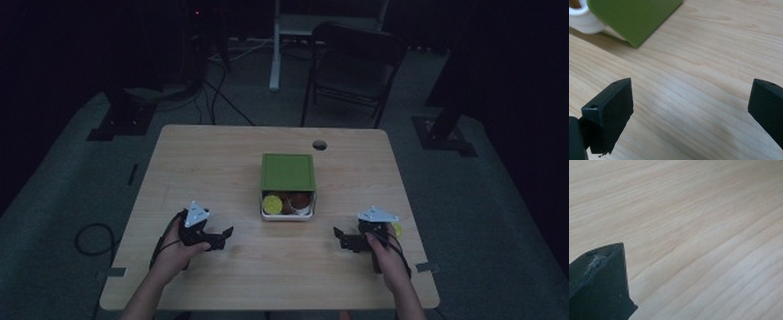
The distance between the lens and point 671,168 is 8 in.
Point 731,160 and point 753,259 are 3 in apart.
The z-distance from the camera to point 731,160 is 8 in.
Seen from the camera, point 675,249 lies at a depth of 6 in.
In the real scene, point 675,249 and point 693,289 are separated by 1 in, point to point.
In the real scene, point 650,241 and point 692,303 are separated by 2 in, point to point.
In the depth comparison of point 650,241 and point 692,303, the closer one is point 692,303.
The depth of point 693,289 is 6 in.
